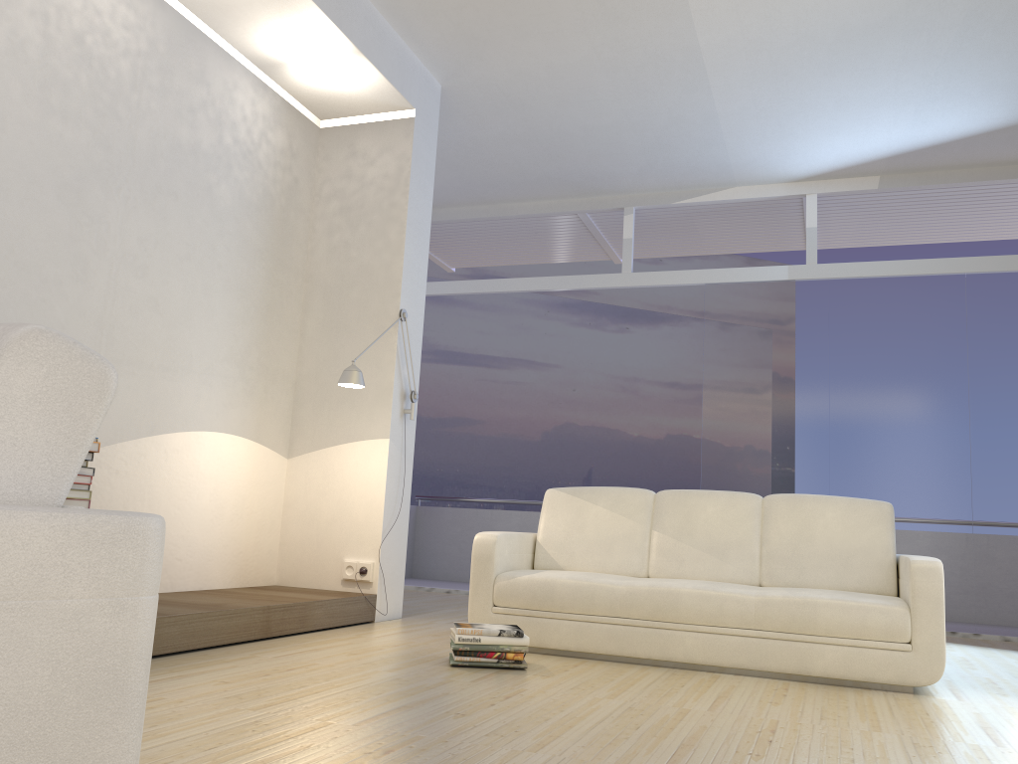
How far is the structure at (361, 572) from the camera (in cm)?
526.9
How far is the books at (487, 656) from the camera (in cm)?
385.3
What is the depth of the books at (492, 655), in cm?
385.6
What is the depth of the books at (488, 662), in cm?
385.1
